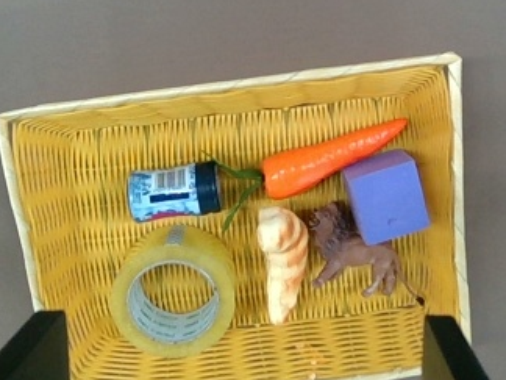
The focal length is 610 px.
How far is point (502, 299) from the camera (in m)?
0.606
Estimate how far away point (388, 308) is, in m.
0.596
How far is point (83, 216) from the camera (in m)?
0.574
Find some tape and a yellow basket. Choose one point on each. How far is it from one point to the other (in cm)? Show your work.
Tape: pixel (160, 332), depth ≈ 56.2 cm
Yellow basket: pixel (71, 154), depth ≈ 56.2 cm
Offset across the image ≈ 18.6 cm
Depth offset = 56.2 - 56.2 = 0.0 cm
Total distance = sqrt(offset across the image^2 + depth offset^2) = sqrt(18.6^2 + 0.0^2) = 18.6 cm
